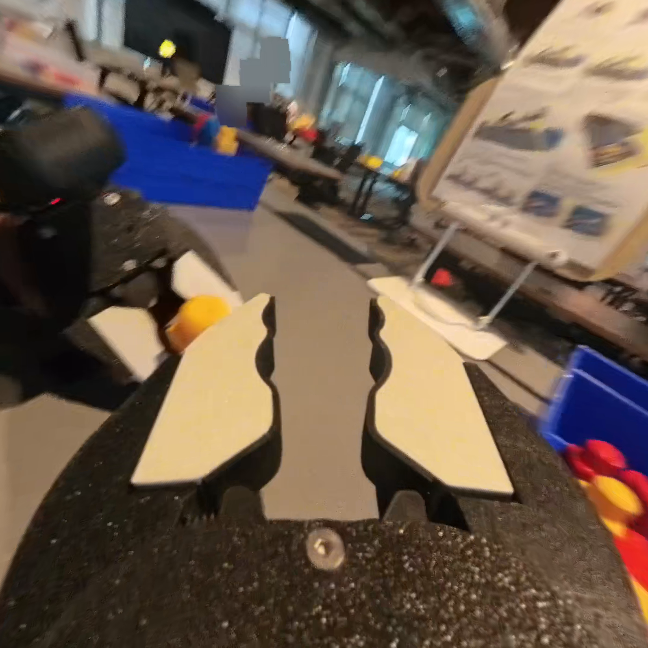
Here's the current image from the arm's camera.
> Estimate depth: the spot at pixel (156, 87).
Roughly 3854 millimetres.
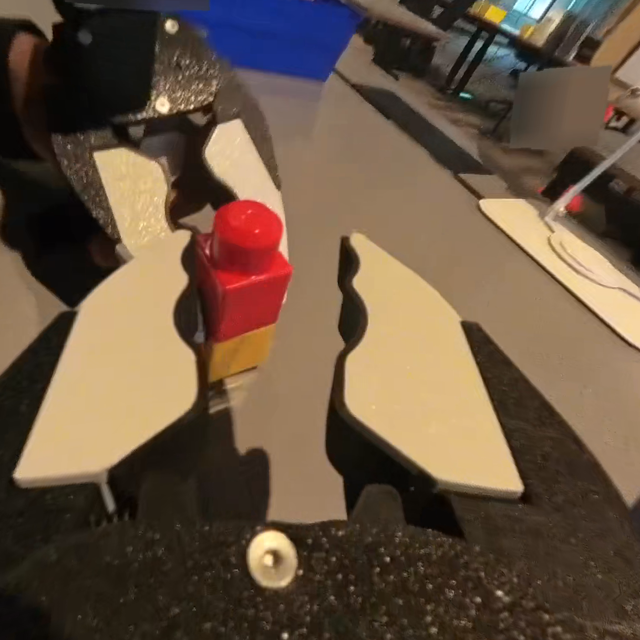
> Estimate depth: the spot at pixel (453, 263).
Roughly 400 millimetres.
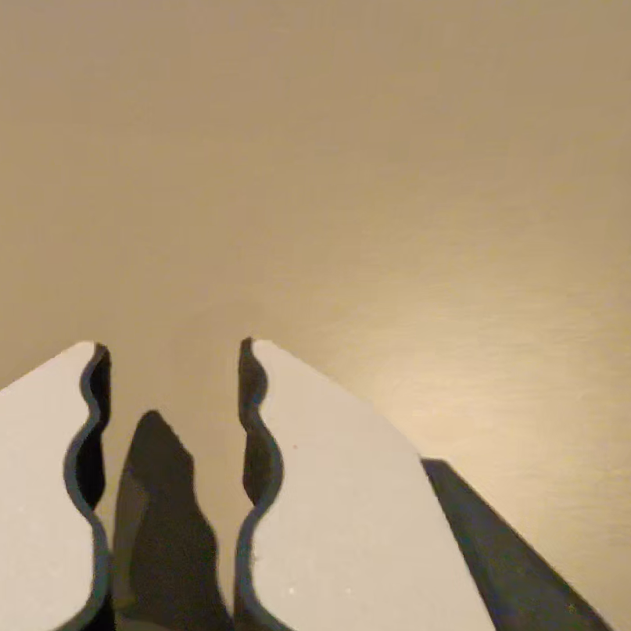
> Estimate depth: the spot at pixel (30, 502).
Roughly 78 millimetres.
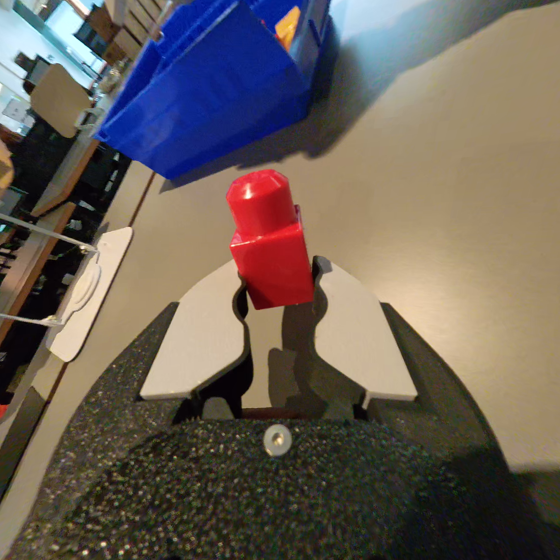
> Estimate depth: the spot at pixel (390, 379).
Roughly 67 millimetres.
